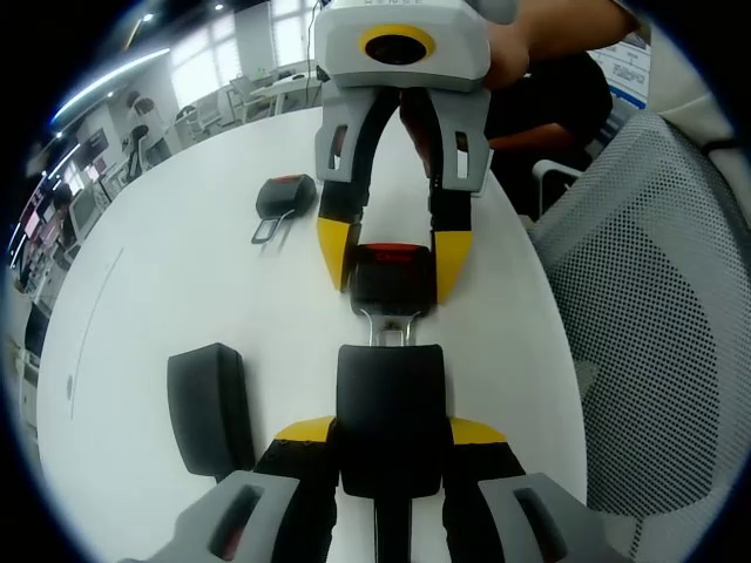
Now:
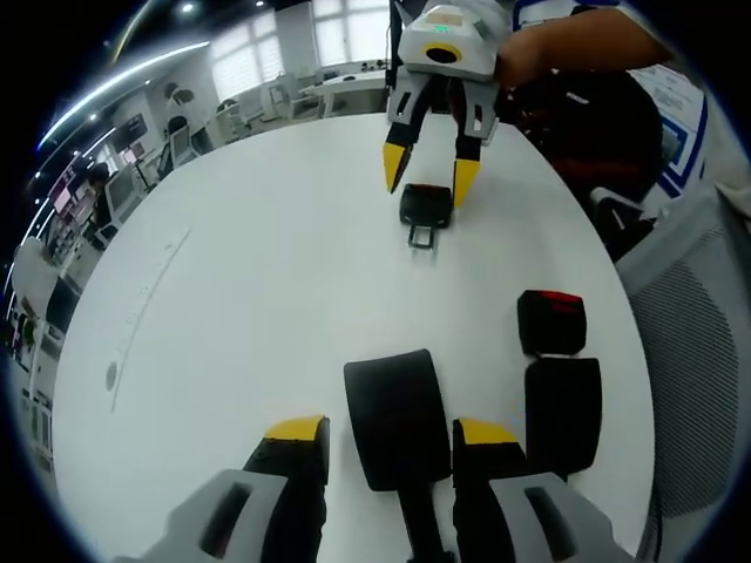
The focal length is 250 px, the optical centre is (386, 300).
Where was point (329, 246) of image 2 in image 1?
[200, 251]
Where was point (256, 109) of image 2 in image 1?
[213, 114]
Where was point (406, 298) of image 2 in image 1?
[241, 291]
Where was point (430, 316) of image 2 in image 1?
[255, 306]
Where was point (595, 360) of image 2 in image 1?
[426, 353]
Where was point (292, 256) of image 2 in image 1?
[175, 263]
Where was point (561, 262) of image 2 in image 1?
hidden
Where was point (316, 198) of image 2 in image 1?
[205, 206]
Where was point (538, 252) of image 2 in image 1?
[401, 225]
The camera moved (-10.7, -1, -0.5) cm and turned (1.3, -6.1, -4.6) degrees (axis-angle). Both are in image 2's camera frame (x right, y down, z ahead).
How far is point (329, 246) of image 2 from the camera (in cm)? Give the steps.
Same point in image 1: (200, 251)
Lens distortion: too large to triangulate
Estimated depth ≈ 22.0 cm
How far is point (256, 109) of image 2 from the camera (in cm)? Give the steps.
Same point in image 1: (213, 114)
Lens distortion: too large to triangulate
Estimated depth ≈ 232.9 cm
